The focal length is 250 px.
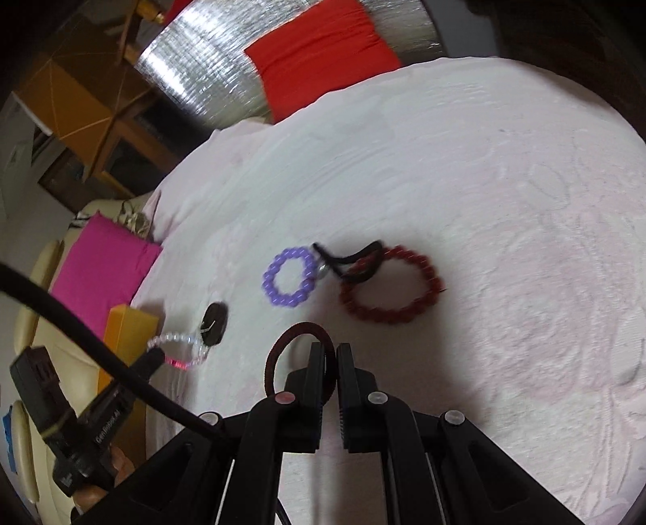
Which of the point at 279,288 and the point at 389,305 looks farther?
the point at 279,288

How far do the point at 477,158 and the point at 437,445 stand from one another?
8.52 inches

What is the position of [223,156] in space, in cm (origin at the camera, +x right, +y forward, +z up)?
(-25.0, 50.1, 30.8)

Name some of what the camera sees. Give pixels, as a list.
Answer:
- dark maroon hair tie (279, 355)

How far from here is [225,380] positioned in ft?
0.66

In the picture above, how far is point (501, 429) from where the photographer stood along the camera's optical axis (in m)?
0.09

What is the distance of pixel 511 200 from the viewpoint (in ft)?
0.46

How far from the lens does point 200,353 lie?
239mm

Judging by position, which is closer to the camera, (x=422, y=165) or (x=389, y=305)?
(x=389, y=305)

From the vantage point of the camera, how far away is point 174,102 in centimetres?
66.5

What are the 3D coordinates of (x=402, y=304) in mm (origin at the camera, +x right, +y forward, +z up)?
(47, 150, -12)

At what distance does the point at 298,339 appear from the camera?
0.582ft

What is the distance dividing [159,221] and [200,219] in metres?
0.29

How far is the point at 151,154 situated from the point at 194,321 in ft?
2.85

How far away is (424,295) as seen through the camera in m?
0.14

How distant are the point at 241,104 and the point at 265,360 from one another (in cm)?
98.9

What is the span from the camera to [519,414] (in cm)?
8.6

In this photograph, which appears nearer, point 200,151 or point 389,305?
point 389,305
